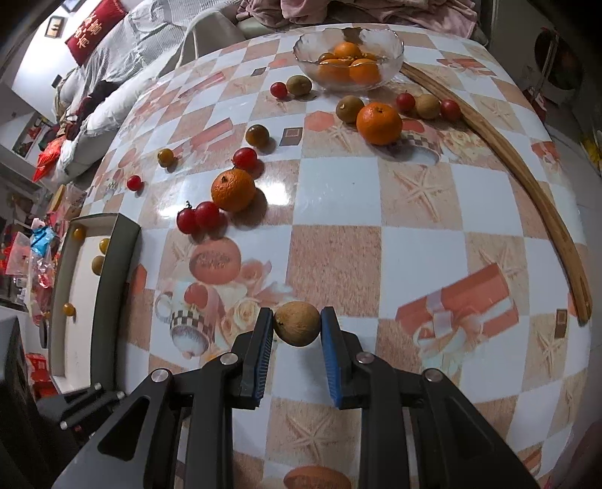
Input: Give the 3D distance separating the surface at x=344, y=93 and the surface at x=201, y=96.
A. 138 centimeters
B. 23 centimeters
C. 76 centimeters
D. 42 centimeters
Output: B
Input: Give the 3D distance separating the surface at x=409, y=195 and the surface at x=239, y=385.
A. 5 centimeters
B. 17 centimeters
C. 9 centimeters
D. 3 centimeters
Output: B
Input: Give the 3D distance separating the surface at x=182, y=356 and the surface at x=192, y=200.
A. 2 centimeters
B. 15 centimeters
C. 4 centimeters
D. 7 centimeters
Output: B
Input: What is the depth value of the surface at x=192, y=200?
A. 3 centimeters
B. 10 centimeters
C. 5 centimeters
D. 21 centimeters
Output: D
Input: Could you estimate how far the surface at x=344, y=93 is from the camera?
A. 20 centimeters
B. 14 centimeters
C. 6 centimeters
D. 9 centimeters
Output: A
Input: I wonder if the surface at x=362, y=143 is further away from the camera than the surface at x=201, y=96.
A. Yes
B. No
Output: B
